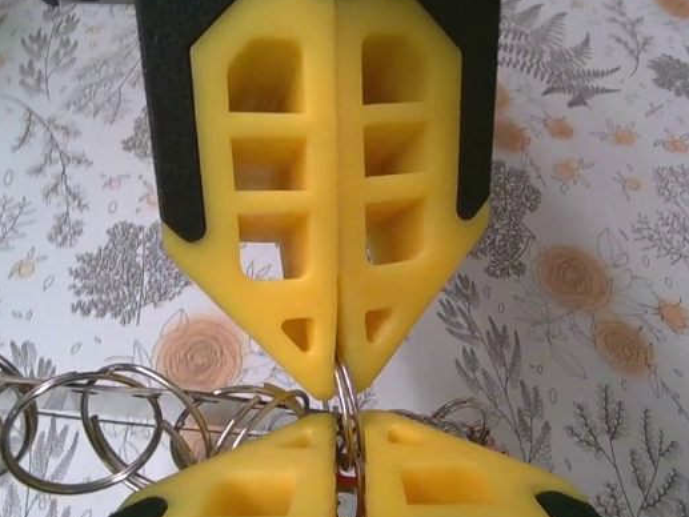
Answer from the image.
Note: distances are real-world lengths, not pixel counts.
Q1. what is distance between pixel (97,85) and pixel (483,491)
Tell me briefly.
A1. The straight-line distance between pixel (97,85) and pixel (483,491) is 0.345 m.

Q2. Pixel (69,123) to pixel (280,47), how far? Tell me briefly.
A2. The distance from pixel (69,123) to pixel (280,47) is 0.289 m.

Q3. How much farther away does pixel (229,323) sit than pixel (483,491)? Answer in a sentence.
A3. The difference in camera distance, pixel (229,323) minus pixel (483,491), is 0.179 m.

